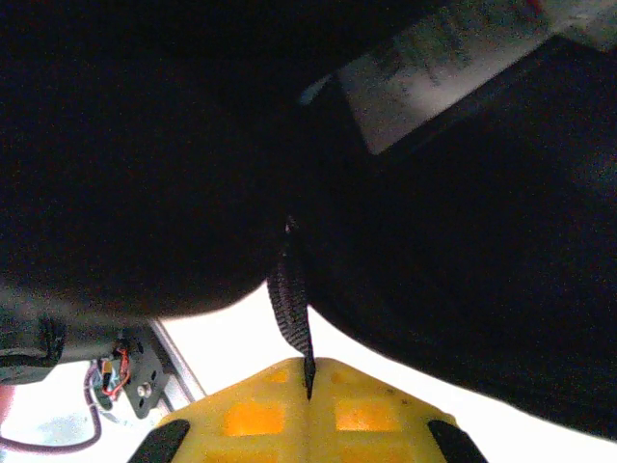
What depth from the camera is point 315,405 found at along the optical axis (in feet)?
0.224

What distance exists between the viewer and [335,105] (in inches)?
7.92

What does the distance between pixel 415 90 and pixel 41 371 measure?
0.368 m

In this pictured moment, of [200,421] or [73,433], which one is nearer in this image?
[200,421]

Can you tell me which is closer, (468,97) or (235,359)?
(468,97)

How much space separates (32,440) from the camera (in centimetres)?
55.9

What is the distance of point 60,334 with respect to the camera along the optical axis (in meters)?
0.341

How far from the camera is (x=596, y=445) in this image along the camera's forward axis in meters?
0.151

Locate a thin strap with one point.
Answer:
(291,300)

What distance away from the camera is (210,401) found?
0.231ft

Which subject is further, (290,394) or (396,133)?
(396,133)

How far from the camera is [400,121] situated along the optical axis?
0.601 feet

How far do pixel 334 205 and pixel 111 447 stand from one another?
39.0cm

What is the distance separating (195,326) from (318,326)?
13.5cm

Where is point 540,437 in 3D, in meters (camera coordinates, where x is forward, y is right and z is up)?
(0.163, 0.101, -0.088)

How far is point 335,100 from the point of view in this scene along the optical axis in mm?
201

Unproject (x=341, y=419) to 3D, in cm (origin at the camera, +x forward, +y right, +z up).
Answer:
(7.1, 0.6, -3.5)
